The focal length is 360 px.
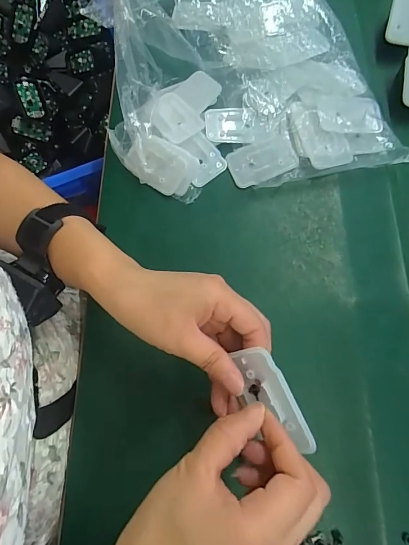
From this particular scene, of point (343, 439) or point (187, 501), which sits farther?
point (343, 439)

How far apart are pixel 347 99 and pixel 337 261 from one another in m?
0.169

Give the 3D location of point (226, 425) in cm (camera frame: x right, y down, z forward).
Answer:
(1.2, 9.0, 23.7)

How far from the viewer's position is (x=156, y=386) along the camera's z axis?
554 millimetres

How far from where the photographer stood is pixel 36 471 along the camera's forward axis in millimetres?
293

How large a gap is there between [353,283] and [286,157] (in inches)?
5.39

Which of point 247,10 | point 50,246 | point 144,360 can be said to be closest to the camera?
point 50,246

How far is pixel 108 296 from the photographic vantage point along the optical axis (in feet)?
0.815

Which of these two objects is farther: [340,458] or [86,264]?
[340,458]

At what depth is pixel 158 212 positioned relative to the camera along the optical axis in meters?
0.378

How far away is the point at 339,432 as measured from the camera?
0.318 metres

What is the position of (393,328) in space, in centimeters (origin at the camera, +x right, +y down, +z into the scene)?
(16.1, 4.4, 33.7)

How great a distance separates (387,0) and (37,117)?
1.708 ft

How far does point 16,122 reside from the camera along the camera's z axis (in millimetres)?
539

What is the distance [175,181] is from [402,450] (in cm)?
29.5

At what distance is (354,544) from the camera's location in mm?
310

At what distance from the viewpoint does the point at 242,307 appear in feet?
0.804

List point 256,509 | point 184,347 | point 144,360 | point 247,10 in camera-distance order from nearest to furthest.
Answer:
point 256,509
point 184,347
point 247,10
point 144,360

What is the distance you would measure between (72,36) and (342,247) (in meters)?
0.565

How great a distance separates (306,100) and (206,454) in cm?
33.5

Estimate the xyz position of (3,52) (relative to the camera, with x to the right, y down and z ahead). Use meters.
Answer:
(-0.350, -0.381, 0.538)

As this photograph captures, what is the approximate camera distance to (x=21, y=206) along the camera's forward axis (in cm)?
29.4
